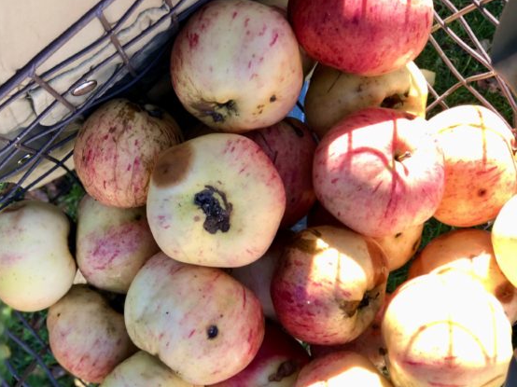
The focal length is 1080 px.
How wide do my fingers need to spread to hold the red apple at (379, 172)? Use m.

0.071 m

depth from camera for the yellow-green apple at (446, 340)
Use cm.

55.4 cm

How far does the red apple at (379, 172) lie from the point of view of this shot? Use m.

0.572 m

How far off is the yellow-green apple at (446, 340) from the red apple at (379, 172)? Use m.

0.094 m

